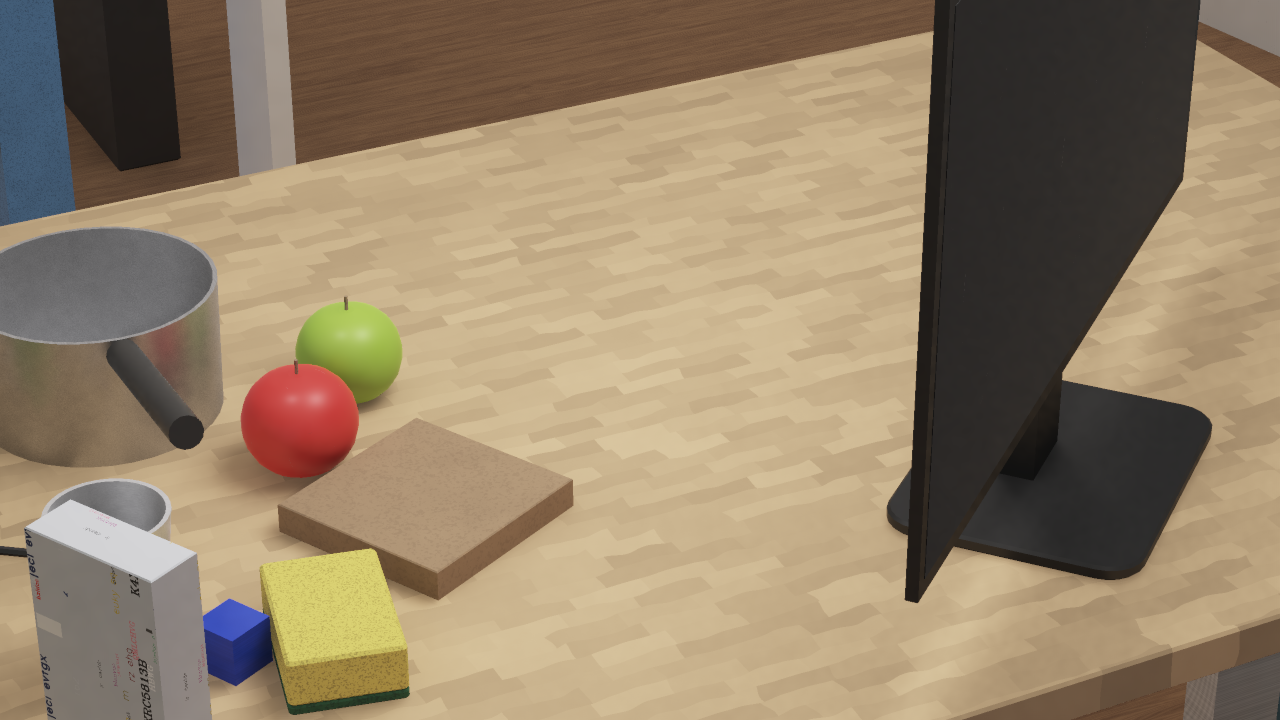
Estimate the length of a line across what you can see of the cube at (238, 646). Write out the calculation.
Actual size ≈ 4.9 cm
Edge pixels: (235, 601), (241, 682)
Size in pixels = √((241 − 235)² + (682 − 601)²) = 81 px
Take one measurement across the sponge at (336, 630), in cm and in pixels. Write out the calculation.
Actual size ≈ 7.5 cm
Edge pixels: (271, 640), (398, 621)
Size in pixels = √((398 − 271)² + (640 − 621)²) = 128 px
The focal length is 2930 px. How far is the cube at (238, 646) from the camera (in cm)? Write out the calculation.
Distance from the camera = focal length × actual size ÷ size in pixels = 2930 × 4.9 ÷ 81 = 177.2 cm
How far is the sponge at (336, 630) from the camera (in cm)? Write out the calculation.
Distance from the camera = focal length × actual size ÷ size in pixels = 2930 × 7.5 ÷ 128 = 171.7 cm
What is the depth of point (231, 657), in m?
1.722
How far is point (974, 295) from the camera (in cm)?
163.5
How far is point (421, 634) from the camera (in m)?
1.777
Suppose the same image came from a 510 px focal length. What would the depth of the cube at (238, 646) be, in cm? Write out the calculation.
Distance from the camera = focal length × actual size ÷ size in pixels = 510 × 4.9 ÷ 81 = 30.9 cm
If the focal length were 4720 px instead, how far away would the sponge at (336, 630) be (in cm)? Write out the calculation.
Distance from the camera = focal length × actual size ÷ size in pixels = 4720 × 7.5 ÷ 128 = 276.6 cm
